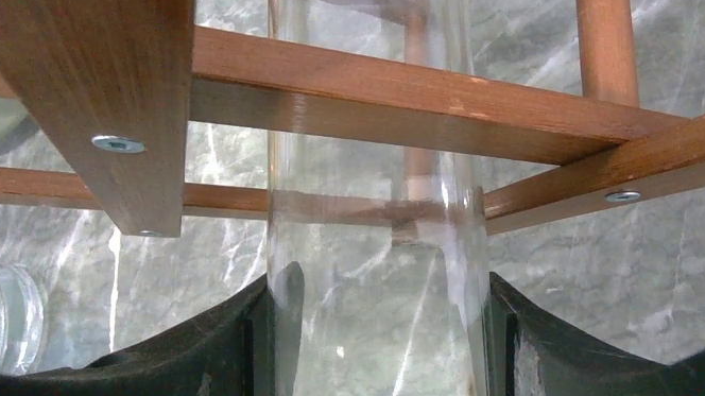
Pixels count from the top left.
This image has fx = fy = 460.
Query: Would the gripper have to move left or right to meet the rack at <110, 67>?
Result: left
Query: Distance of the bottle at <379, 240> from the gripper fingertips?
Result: 4.9 cm
